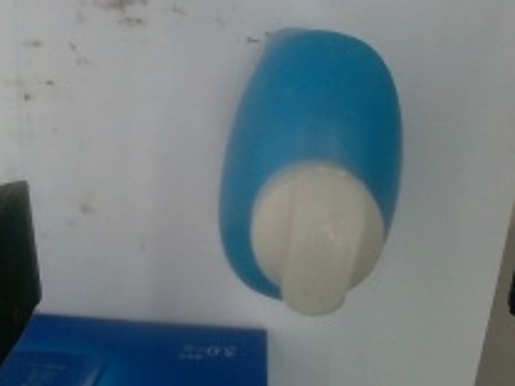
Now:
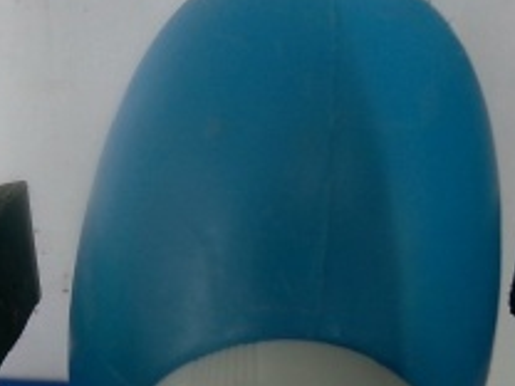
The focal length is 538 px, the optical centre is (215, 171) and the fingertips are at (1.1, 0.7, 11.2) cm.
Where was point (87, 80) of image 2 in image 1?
[169, 95]
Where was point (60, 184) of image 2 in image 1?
[145, 169]
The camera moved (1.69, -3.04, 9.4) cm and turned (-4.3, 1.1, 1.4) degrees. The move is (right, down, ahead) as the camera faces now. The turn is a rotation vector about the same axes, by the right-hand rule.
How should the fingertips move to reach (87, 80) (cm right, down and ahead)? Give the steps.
Match in image 1: (169, 95)
Lens distortion: small
Corrected for the turn = (169, 95) rotated by (4.3, -1.1, -1.4) degrees = (156, 54)
Shift in x = 156 − 87 = 69 px
Pixels from centre = 156 − 215 = -59 px
Depth = (focal length × move right − pixels from centre × move ahead) ÷ shift = (538 × 1.69 − (-59) × 9.4) ÷ 69 = (909.22 − (-554.6)) ÷ 69 = 1463.82 ÷ 69 = 21.2 cm
Right of the camera = (x − centre x) × depth ÷ focal length = (87 − 215) × 21.2 ÷ 538 = -5.0 cm
Down from the camera = (y − centre y) × depth ÷ focal length = (80 − 171) × 21.2 ÷ 538 = -3.6 cm
Offset = (right, down, depth) − fingertips = (-5.0, -3.6, 21.2) − (1.1, 0.7, 11.2) = (-6.1, -4.3, 10.0) cm
If I closed now, would that point be between the fingertips? no
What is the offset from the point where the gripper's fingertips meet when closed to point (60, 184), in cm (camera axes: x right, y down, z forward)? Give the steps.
Match in image 1: (145, 169)
Lens distortion: small
Corrected for the turn = (145, 169) rotated by (4.3, -1.1, -1.4) degrees = (134, 130)
Shift in x = 134 − 60 = 74 px
Pixels from centre = 134 − 215 = -81 px
Depth = (focal length × move right − pixels from centre × move ahead) ÷ shift = (538 × 1.69 − (-81) × 9.4) ÷ 74 = (909.22 − (-761.4)) ÷ 74 = 1670.62 ÷ 74 = 22.6 cm
Right of the camera = (x − centre x) × depth ÷ focal length = (60 − 215) × 22.6 ÷ 538 = -6.5 cm
Down from the camera = (y − centre y) × depth ÷ focal length = (184 − 171) × 22.6 ÷ 538 = 0.5 cm
Offset = (right, down, depth) − fingertips = (-6.5, 0.5, 22.6) − (1.1, 0.7, 11.2) = (-7.6, -0.2, 11.4) cm
If I closed now, would that point be between the fingertips? no
